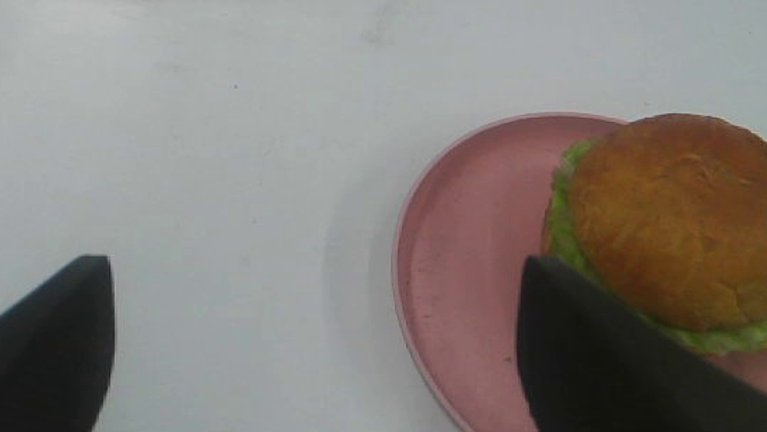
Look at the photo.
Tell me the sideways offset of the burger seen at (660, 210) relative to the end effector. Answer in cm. Right 13 cm
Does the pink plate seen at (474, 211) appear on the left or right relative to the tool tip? Right
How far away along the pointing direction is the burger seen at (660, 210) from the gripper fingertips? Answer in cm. 13 cm
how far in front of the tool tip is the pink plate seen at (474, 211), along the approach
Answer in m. 0.24 m
